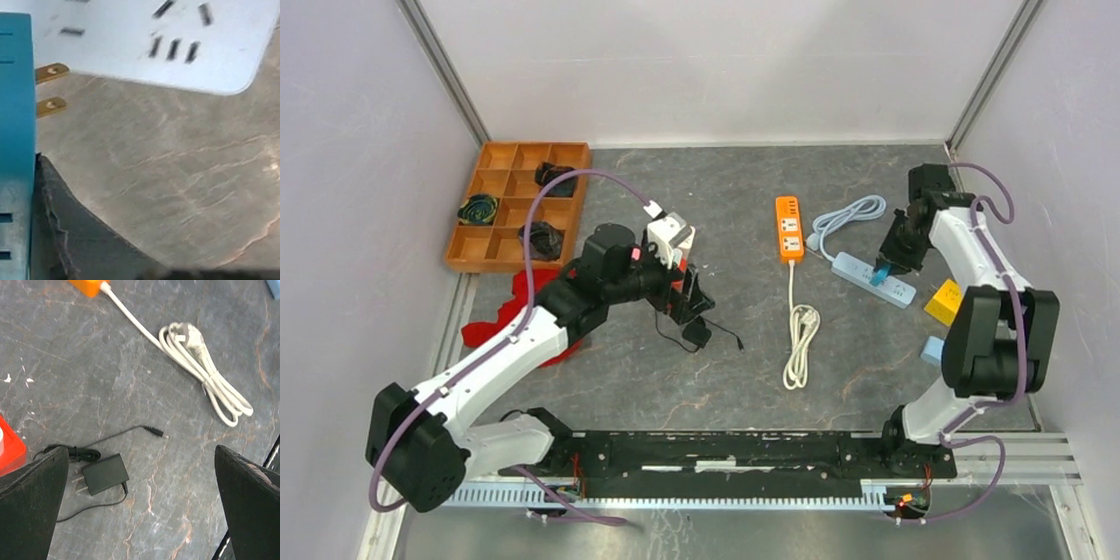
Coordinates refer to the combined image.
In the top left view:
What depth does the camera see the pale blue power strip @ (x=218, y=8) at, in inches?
The camera is 7.3 in from the pale blue power strip @ (x=218, y=8).
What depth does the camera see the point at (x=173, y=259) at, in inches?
The camera is 11.7 in from the point at (x=173, y=259).
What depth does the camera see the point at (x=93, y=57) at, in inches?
The camera is 7.6 in from the point at (x=93, y=57).
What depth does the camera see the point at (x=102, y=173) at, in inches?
The camera is 10.3 in from the point at (x=102, y=173).
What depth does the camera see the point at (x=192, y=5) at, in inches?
The camera is 7.3 in from the point at (x=192, y=5).
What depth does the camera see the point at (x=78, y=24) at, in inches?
The camera is 7.3 in from the point at (x=78, y=24).
